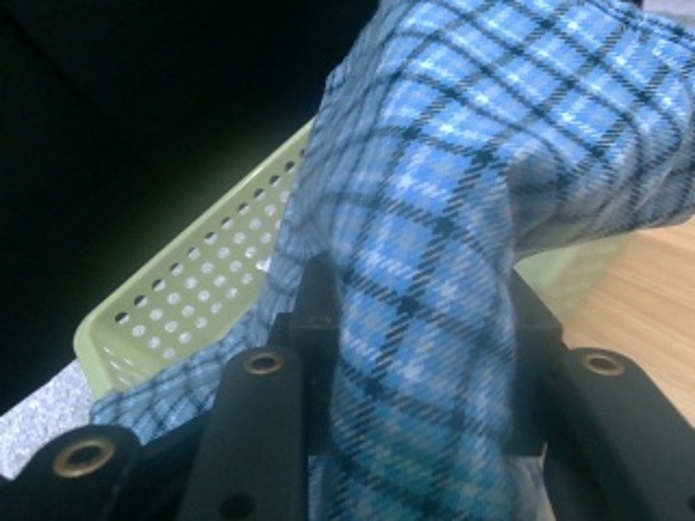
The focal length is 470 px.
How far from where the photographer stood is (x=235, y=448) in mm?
57

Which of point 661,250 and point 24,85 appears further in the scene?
point 24,85

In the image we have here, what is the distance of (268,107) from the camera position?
3.186ft

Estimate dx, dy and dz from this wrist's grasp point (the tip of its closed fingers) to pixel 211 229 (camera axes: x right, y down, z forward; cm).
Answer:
(-10.1, -2.7, 20.2)

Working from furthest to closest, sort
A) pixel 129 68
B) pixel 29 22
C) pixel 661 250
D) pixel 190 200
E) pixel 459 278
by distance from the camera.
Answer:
pixel 190 200 → pixel 129 68 → pixel 29 22 → pixel 661 250 → pixel 459 278

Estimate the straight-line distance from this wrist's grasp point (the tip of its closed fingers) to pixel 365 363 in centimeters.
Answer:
4.0

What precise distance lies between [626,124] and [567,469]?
0.190 ft

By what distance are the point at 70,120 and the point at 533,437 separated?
0.928 metres

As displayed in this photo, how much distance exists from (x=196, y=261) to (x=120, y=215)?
0.714 meters

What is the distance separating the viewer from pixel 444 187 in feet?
0.249

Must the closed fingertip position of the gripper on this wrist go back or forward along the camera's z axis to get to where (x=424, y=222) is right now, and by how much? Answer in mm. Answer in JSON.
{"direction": "back", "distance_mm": 36}

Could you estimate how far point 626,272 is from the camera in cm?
27.3

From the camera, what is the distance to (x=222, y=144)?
3.159 ft

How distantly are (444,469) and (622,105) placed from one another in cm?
6.9

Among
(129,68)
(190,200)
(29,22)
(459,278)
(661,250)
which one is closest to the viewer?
(459,278)

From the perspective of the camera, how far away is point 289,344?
80 millimetres

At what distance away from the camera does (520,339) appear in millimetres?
78

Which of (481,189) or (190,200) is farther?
(190,200)

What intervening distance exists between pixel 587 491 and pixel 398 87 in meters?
0.071

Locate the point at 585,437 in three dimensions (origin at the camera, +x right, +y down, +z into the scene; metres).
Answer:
(0.031, 0.023, 0.060)

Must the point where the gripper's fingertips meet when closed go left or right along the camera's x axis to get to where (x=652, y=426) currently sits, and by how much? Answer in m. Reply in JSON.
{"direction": "right", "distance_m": 0.026}

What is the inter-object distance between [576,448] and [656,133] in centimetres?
5.5

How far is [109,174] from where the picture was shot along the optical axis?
2.912 ft

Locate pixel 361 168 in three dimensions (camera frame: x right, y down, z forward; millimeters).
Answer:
(3, -17, 88)

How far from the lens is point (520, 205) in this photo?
0.257ft

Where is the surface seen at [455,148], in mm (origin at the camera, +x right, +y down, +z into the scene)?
(18, -18, 77)

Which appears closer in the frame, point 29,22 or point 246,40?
point 29,22
